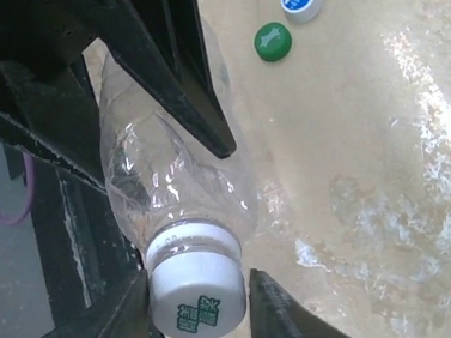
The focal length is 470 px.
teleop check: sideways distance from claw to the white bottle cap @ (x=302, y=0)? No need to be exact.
Right by 79 mm
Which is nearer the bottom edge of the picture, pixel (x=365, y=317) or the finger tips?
Pixel (x=365, y=317)
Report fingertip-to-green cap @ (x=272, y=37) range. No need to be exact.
292 mm
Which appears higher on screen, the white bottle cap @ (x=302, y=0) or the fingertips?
The white bottle cap @ (x=302, y=0)
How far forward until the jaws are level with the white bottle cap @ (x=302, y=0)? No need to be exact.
291 mm
